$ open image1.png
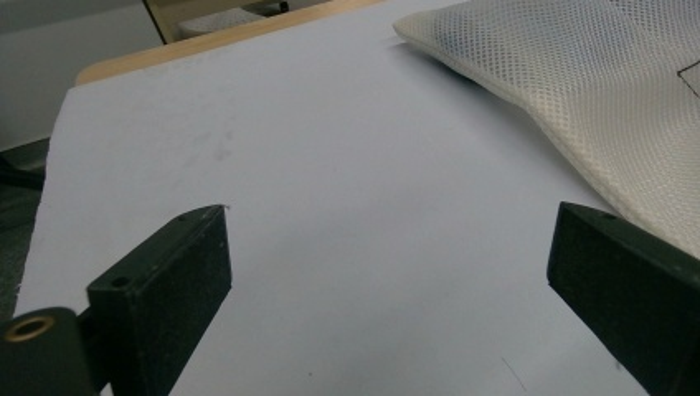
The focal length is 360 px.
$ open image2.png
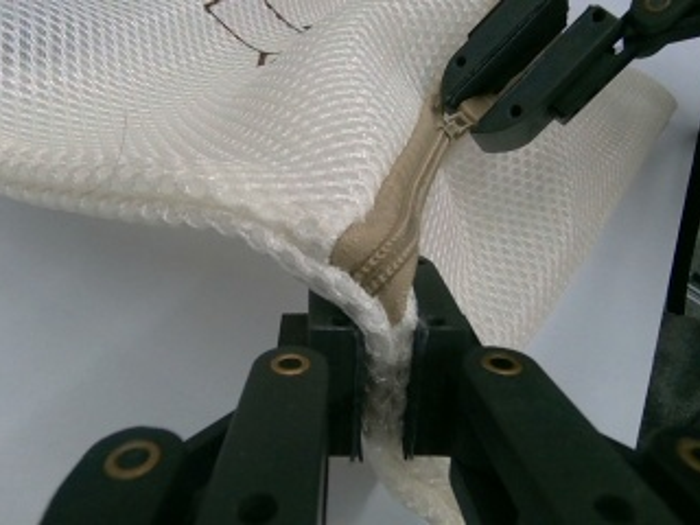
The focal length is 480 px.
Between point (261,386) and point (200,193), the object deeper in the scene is point (200,193).
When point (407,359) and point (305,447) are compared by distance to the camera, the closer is point (305,447).
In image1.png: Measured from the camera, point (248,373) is 20.5 cm away.
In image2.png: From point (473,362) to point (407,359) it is 1.4 cm.
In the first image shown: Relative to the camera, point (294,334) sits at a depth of 21.0 cm.
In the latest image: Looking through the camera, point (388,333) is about 8.1 cm away.
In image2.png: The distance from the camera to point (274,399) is 6.4 cm.
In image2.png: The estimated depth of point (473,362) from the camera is 7.2 cm.
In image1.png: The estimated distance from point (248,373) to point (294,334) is 3.4 cm.
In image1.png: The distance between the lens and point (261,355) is 20.9 cm.
